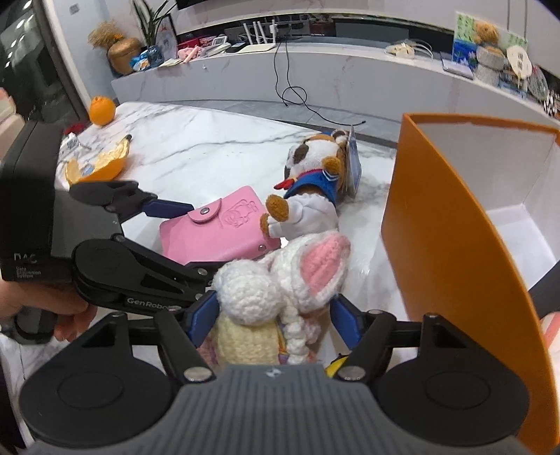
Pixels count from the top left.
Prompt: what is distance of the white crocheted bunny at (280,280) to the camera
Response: 0.120 metres

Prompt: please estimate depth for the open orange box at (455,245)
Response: 0.106 metres

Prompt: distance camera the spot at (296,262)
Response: 0.121 metres

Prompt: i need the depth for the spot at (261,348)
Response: 0.112 metres

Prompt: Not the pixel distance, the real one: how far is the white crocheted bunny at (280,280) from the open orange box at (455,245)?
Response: 0.088 metres

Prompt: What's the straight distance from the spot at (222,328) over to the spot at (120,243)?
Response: 0.098 metres

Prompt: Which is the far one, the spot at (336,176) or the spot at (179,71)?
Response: the spot at (179,71)

